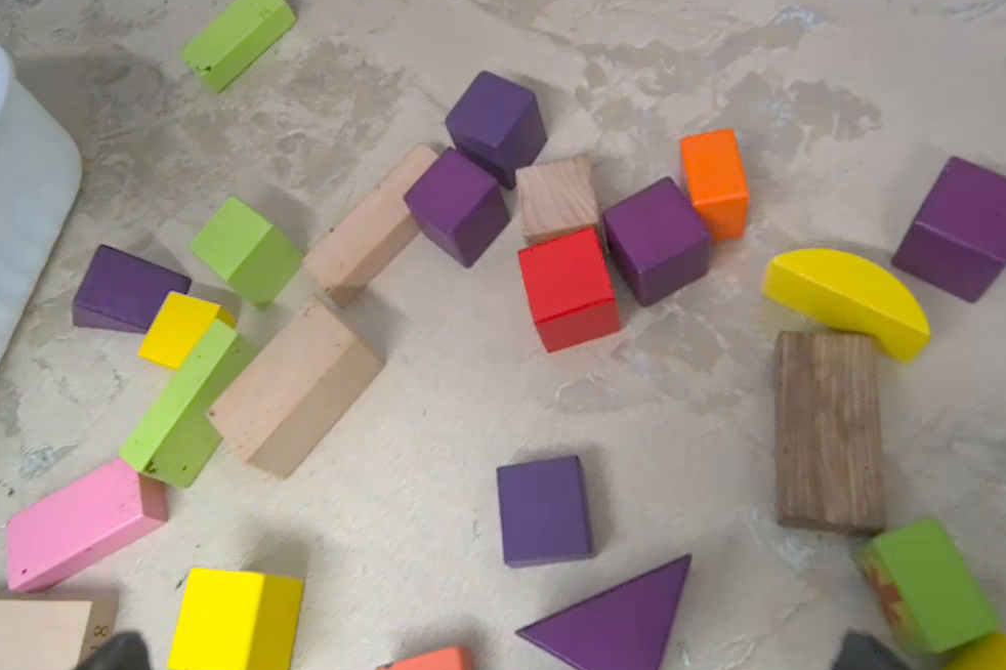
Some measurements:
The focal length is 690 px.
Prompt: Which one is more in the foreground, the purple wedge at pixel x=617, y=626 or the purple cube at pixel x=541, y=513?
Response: The purple wedge

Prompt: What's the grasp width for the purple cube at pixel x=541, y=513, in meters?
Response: 0.030 meters

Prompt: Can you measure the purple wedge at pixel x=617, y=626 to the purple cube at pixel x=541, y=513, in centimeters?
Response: 4.3 centimeters

